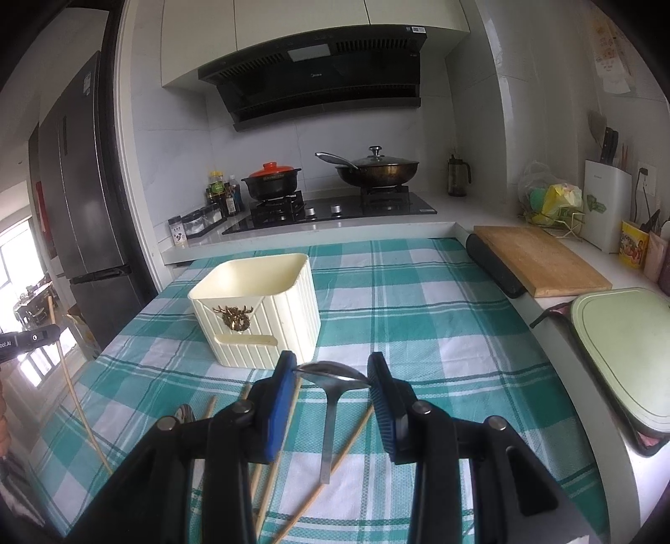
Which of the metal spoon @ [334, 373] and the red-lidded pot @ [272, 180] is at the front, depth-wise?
Between the metal spoon @ [334, 373] and the red-lidded pot @ [272, 180], the one more in the foreground is the metal spoon.

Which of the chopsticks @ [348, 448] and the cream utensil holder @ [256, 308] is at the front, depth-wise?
Between the chopsticks @ [348, 448] and the cream utensil holder @ [256, 308], the one more in the foreground is the chopsticks.

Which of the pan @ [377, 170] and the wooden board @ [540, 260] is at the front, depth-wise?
Between the pan @ [377, 170] and the wooden board @ [540, 260], the one more in the foreground is the wooden board.

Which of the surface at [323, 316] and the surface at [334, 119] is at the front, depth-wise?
Between the surface at [323, 316] and the surface at [334, 119], the one more in the foreground is the surface at [323, 316].

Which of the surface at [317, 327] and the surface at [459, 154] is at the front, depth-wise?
Between the surface at [317, 327] and the surface at [459, 154], the one more in the foreground is the surface at [317, 327].

